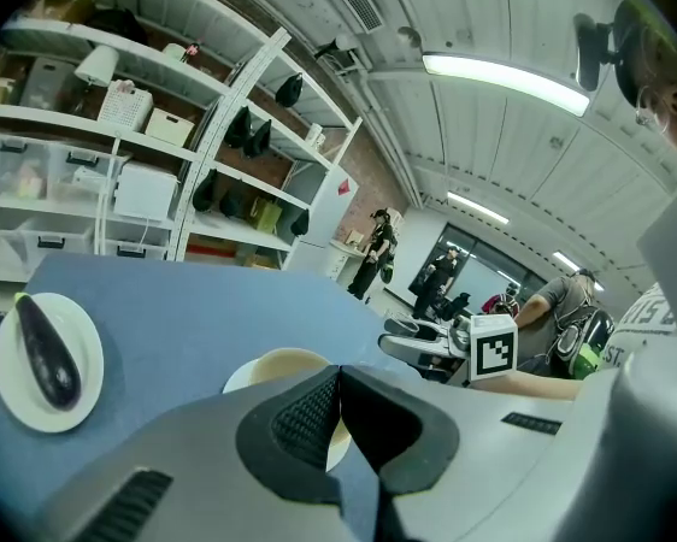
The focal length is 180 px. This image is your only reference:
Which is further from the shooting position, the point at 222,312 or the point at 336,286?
the point at 336,286

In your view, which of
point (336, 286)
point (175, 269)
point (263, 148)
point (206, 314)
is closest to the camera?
point (206, 314)

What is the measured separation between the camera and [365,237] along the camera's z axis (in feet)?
13.110

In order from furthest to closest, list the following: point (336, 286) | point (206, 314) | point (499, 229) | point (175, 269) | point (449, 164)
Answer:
1. point (499, 229)
2. point (449, 164)
3. point (336, 286)
4. point (175, 269)
5. point (206, 314)

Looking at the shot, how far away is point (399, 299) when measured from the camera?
4768mm

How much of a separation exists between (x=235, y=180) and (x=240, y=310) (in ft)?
5.643

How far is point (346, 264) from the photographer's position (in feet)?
9.969

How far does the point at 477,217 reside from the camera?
376.9 cm

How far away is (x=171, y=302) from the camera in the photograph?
0.704ft

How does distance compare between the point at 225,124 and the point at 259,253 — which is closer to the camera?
the point at 225,124

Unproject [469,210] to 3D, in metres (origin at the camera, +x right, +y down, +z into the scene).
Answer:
(3.105, -1.466, 3.716)

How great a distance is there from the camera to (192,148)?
3.507 feet

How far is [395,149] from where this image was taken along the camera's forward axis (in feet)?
8.287

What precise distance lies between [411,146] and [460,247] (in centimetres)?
286.2

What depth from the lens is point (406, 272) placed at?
4720 mm

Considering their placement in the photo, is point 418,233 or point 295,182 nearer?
point 295,182

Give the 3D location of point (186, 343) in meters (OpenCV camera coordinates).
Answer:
(-0.191, 0.090, 0.178)

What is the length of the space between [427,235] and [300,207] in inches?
154.92

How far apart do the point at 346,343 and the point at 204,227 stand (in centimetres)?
118.6

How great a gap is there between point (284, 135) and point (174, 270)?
1.248 metres

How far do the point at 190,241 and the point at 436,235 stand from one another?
4985 millimetres

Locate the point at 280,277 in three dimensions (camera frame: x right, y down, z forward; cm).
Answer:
(-16.6, 1.8, 50.3)

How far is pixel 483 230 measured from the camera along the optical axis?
152.44 inches
